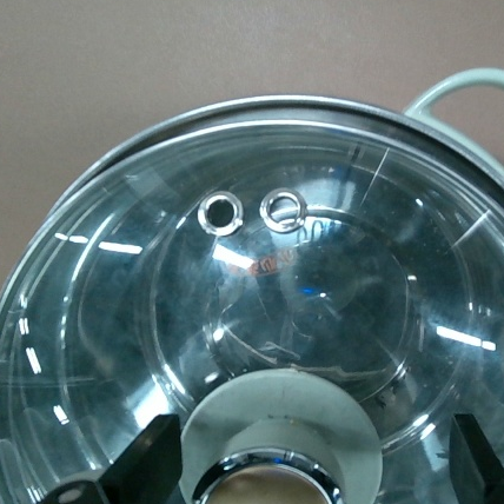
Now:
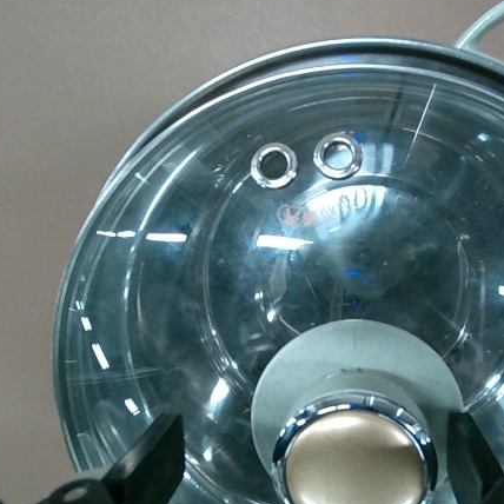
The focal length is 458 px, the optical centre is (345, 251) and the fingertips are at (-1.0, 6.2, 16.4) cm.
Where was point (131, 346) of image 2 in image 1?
[66, 353]
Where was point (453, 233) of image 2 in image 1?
[401, 272]
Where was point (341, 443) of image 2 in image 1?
[257, 496]
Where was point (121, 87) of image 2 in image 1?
[84, 91]
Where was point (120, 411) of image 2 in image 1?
[47, 419]
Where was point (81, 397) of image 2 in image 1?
[7, 400]
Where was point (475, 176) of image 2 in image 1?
[426, 219]
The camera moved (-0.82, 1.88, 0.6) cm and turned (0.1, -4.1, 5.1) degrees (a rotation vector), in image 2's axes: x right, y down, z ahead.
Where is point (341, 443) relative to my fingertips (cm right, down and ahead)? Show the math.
In image 1: (257, 496)
Lens distortion: small
With the camera's turn undone = (257, 496) rotated by (-0.1, 4.1, -5.1) degrees = (312, 500)
Parallax in y = 500 - 443 = 57 px
Pixels from centre = 500 - 251 = 249 px
Depth = (focal length × move down - pixels from centre × move ahead) / parallax = (458 × 1.88 - 249 × 0.6) / 57 = (861.04 - 149.4) / 57 = 711.64 / 57 = 12.5 cm
Right of the camera = (x - centre x) × depth / focal length = (341 - 345) × 12.5 / 458 = -0.1 cm
Down from the camera = (y - centre y) × depth / focal length = (443 - 251) × 12.5 / 458 = 5.2 cm
Offset = (right, down, depth) - fingertips = (-0.1, 5.2, 12.5) - (-1.0, 6.2, 16.4) = (0.9, -1.0, -3.9) cm
If I closed now, would that point be between the fingertips? maybe
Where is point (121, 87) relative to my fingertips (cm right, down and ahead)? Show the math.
In image 1: (84, 91)
Lens distortion: small
With the camera's turn undone = (84, 91) rotated by (-0.1, 4.1, -5.1) degrees = (113, 119)
Parallax in y = 119 - 87 = 32 px
Pixels from centre = 119 - 251 = -132 px
Depth = (focal length × move down - pixels from centre × move ahead) / parallax = (458 × 1.88 - (-132) × 0.6) / 32 = (861.04 - (-79.2)) / 32 = 940.24 / 32 = 29.4 cm
Right of the camera = (x - centre x) × depth / focal length = (121 - 345) × 29.4 / 458 = -14.4 cm
Down from the camera = (y - centre y) × depth / focal length = (87 - 251) × 29.4 / 458 = -10.5 cm
Offset = (right, down, depth) - fingertips = (-14.4, -10.5, 29.4) - (-1.0, 6.2, 16.4) = (-13.4, -16.7, 13.0) cm
If I closed now, would that point be between the fingertips? no
